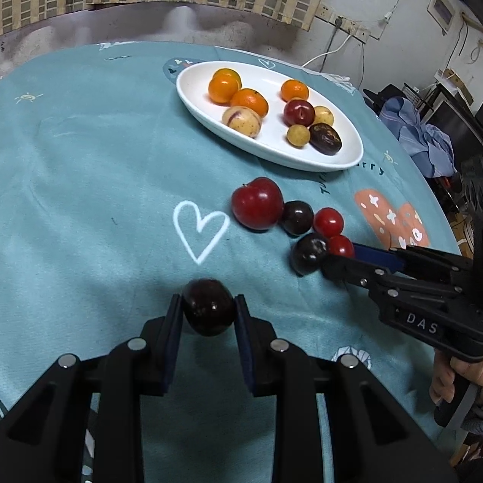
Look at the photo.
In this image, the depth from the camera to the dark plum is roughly 10.6 centimeters.
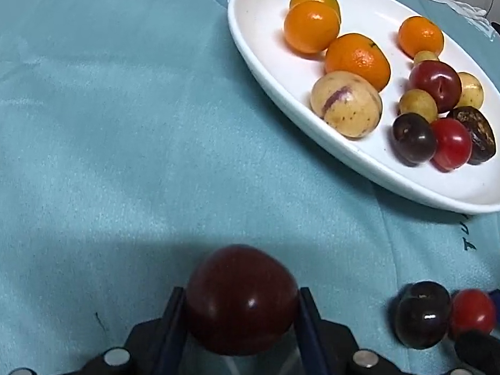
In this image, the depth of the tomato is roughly 12.8 centimeters.
